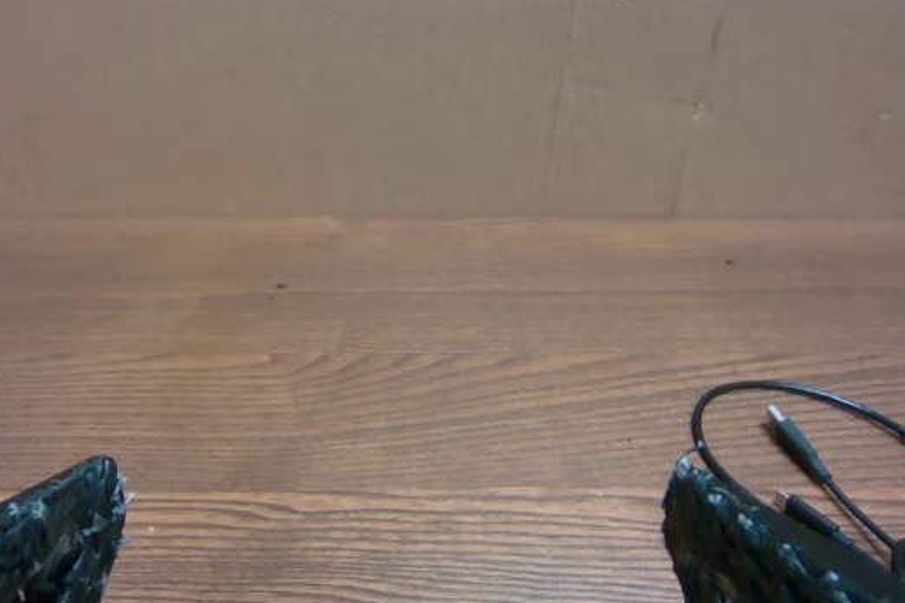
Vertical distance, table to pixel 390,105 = 0.117 m
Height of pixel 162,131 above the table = 0.093 m
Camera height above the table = 0.245 m
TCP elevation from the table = 0.167 m
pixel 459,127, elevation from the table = 0.096 m
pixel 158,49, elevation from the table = 0.172 m
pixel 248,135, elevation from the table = 0.088 m
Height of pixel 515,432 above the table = 0.000 m
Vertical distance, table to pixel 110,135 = 0.089 m
